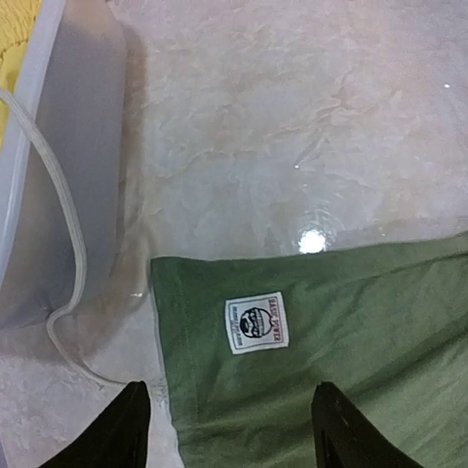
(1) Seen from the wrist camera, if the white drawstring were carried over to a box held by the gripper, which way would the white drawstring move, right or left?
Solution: right
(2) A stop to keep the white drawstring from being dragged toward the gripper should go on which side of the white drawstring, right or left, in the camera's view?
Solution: right
